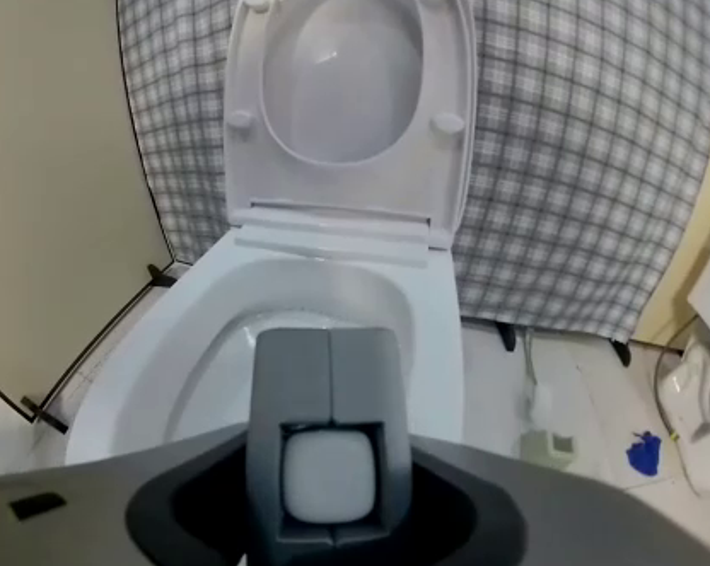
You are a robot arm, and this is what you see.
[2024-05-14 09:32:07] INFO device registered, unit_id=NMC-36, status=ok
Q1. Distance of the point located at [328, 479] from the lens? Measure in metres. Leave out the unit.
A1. 0.062

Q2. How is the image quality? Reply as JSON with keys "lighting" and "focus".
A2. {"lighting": "bright enough to see clearly", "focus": "slightly soft"}

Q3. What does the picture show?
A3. A grey gripper is held over a white toilet with its seat raised, in front of a grey checked fabric screen on a pale floor.

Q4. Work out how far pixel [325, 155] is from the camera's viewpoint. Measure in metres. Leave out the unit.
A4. 0.411

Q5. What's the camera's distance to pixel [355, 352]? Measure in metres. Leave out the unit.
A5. 0.086

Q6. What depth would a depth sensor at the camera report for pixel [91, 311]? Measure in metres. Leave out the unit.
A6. 0.627

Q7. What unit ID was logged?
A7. The logged unit ID is NMC-36.

